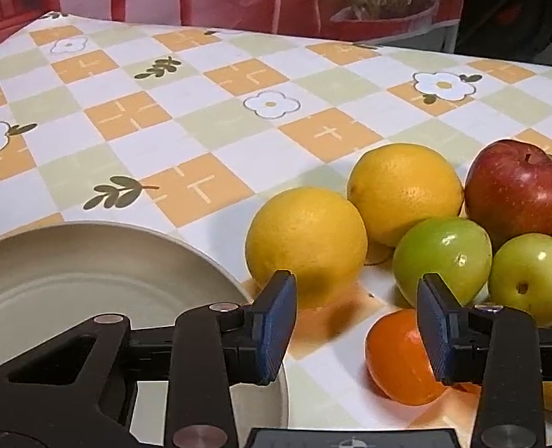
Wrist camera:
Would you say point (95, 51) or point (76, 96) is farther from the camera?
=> Point (95, 51)
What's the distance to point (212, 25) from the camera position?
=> 92.4 cm
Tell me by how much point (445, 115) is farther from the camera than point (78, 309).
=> 14.8 cm
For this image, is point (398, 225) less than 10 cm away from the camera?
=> No
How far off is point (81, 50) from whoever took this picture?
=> 48.4 cm
